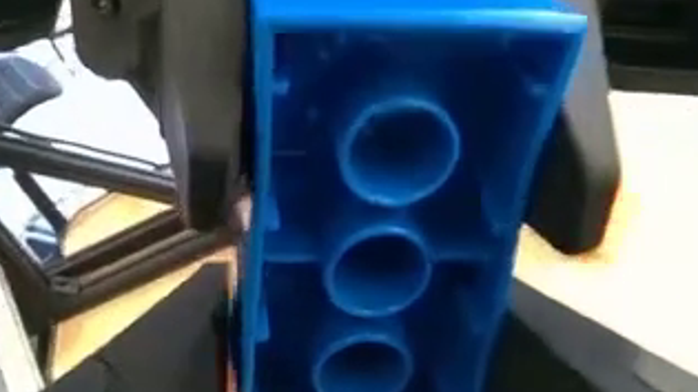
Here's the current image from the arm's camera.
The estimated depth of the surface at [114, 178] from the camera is 604 millimetres.
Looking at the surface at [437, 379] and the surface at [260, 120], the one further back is the surface at [437, 379].
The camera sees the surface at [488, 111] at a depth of 80 millimetres.
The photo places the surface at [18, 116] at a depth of 1715 millimetres.
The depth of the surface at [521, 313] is 88 millimetres.
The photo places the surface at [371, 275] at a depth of 88 millimetres.
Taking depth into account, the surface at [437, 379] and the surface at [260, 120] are 46 millimetres apart.
